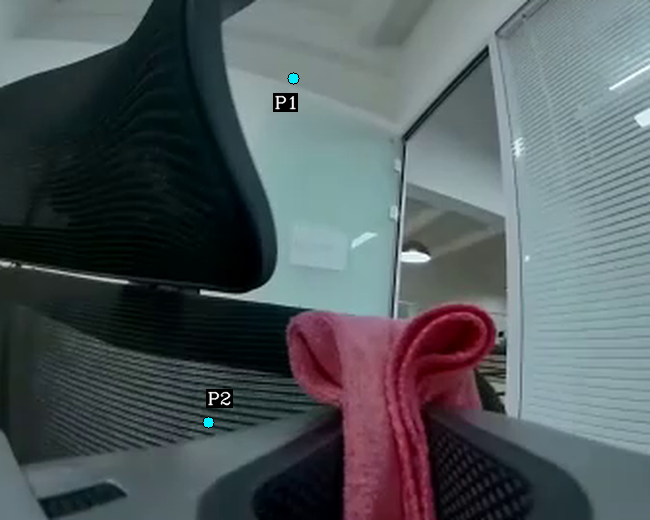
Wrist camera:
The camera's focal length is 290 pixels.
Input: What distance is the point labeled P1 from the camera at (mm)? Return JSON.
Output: {"estimate_mm": 1919}
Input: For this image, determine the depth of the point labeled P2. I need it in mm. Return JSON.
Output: {"estimate_mm": 172}
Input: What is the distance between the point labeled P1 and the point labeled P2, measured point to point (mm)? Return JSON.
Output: {"estimate_mm": 2221}
